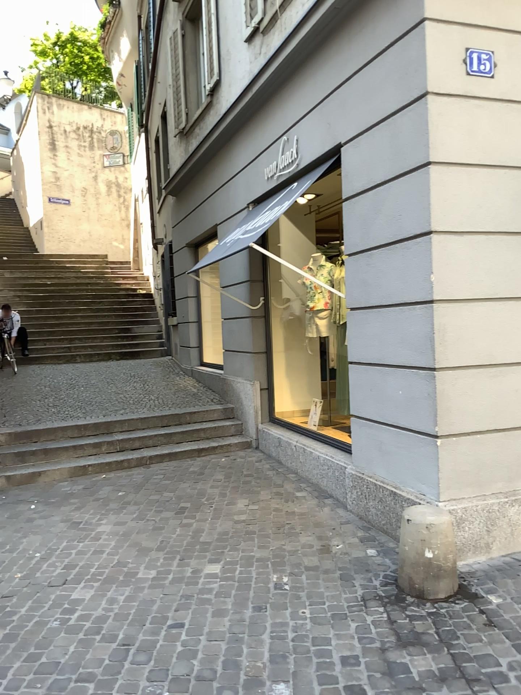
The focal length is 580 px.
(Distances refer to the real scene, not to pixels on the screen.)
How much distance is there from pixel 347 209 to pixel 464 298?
1.19 meters

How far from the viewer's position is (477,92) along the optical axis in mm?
3502

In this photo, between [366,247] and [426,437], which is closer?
[426,437]

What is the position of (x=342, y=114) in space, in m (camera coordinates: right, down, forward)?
(0.59, -1.70, 4.26)

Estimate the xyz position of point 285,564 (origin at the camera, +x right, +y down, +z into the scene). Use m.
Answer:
(0.14, 1.34, 3.55)

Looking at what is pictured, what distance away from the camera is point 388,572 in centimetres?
339

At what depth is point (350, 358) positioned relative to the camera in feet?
14.2

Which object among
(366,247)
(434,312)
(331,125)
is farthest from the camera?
(331,125)

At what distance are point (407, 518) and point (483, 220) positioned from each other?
184cm

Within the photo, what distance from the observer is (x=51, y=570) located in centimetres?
361

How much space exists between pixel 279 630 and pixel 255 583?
49cm

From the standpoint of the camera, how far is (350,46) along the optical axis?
162 inches

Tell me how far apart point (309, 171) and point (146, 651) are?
378 centimetres

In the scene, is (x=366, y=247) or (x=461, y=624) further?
(x=366, y=247)

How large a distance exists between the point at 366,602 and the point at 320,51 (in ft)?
12.9

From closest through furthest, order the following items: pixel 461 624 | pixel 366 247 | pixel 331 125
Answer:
pixel 461 624 < pixel 366 247 < pixel 331 125

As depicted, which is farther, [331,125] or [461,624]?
[331,125]

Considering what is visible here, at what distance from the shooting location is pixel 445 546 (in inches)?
124

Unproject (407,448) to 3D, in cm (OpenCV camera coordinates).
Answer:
(94, 67, 376)

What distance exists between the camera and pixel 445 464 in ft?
11.5

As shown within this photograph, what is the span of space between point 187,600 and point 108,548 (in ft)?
3.14

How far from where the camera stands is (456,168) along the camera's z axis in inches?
137

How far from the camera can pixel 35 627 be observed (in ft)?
9.77
